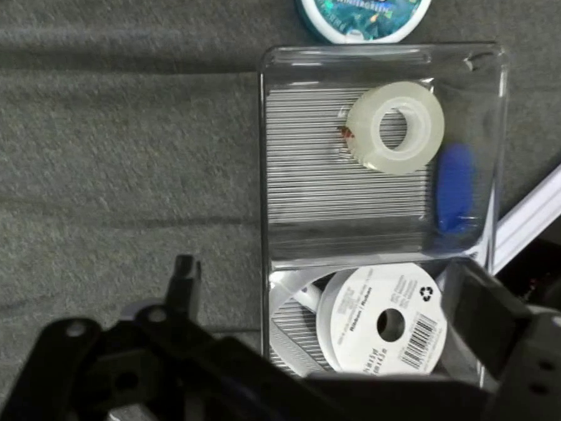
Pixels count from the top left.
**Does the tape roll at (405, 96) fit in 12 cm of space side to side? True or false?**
true

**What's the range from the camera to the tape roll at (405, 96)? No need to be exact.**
11 in

